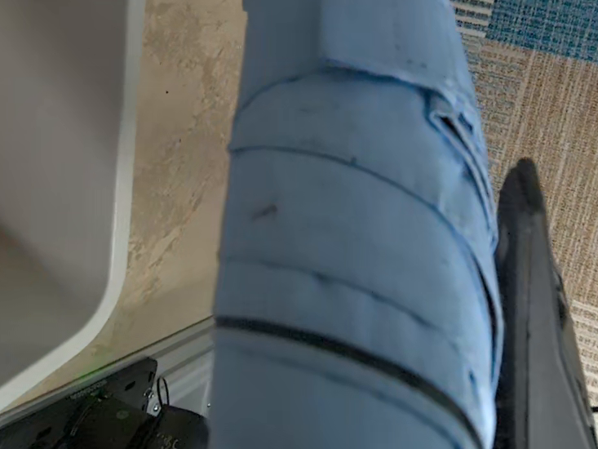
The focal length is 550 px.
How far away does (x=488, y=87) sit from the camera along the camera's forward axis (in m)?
0.681

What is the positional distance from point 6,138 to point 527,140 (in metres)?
0.586

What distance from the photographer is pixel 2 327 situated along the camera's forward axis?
10.30 inches

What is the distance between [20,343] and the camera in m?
0.259

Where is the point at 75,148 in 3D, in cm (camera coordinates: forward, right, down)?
(25.4, -9.5, -3.3)

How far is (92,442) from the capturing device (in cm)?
51.9

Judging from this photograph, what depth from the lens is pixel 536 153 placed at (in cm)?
66.2

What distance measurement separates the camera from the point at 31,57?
249 mm

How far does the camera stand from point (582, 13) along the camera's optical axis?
0.633 m

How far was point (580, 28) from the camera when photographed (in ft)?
2.084

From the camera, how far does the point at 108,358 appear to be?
1.810 feet

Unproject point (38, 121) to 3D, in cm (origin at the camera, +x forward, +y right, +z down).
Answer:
(25.8, -11.3, -4.4)

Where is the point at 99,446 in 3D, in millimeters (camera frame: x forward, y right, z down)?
(518, -165, 175)
